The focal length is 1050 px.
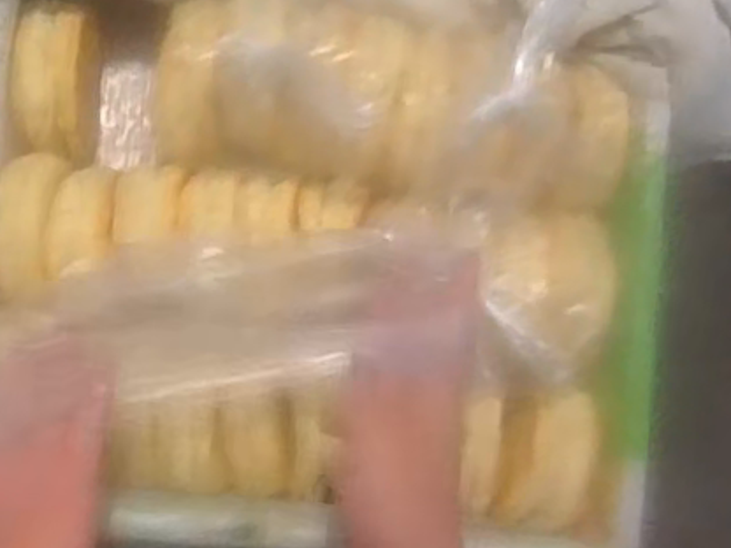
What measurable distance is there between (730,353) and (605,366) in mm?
1213

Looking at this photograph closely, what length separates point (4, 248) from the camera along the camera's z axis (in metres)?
0.601

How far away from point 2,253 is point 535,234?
31.5cm

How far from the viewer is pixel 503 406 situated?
636 mm

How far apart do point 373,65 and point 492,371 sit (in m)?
0.196

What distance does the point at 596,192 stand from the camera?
638mm

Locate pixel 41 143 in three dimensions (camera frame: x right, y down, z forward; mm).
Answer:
(-196, -79, 628)

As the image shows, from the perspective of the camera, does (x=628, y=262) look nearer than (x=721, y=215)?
Yes

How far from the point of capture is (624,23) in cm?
61.4

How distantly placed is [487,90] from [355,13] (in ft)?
0.309

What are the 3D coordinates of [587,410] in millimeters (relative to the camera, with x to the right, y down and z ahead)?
(131, 80, 626)

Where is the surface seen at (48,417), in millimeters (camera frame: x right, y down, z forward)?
(-160, 72, 523)

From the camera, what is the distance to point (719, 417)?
1.779 m

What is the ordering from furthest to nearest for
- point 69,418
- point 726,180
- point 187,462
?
point 726,180, point 187,462, point 69,418

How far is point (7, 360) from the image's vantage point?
21.93 inches

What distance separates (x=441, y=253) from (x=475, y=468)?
15.9 cm

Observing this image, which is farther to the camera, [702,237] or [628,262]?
[702,237]

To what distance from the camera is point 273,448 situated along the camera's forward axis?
0.624m

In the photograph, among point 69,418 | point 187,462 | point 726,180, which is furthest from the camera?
point 726,180

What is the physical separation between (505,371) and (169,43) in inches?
10.96

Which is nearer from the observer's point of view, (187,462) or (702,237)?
(187,462)

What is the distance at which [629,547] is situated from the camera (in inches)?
24.08

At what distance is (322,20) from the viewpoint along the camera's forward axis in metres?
0.630
